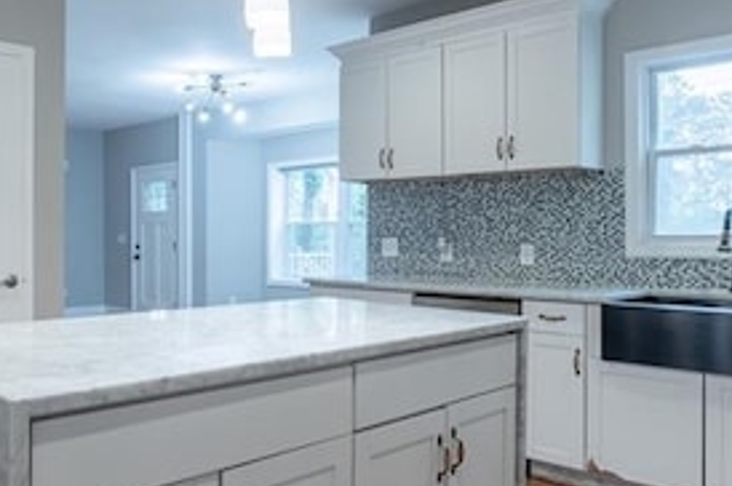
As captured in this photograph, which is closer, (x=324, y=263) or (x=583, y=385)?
(x=583, y=385)

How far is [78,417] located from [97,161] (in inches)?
379

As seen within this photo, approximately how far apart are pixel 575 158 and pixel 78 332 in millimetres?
2914

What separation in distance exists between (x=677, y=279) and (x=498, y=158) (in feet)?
3.36

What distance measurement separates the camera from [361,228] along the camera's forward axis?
7666mm

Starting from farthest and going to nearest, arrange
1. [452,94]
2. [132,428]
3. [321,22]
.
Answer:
[321,22] → [452,94] → [132,428]

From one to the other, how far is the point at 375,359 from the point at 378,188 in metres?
3.46

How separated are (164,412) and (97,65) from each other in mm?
5713

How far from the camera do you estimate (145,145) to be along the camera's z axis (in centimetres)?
944

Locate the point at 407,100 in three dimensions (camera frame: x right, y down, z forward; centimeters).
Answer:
(20, -83, 462)

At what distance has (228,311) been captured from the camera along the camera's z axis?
7.63 ft

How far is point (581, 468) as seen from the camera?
3734 millimetres

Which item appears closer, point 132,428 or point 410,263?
point 132,428

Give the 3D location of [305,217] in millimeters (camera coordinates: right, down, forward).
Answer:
(-695, -269, 8377)

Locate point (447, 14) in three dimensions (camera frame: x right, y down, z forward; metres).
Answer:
(0.44, -1.33, 4.72)

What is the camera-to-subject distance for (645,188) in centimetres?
414

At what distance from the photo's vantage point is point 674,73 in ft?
13.5

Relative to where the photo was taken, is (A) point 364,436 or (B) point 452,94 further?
(B) point 452,94

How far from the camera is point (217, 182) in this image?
8.44 meters

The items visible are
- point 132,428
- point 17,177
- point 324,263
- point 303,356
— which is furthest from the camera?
point 324,263

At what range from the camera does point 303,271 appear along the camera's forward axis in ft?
27.6

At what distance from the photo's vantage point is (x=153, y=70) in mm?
6614

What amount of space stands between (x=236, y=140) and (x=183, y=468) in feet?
24.8
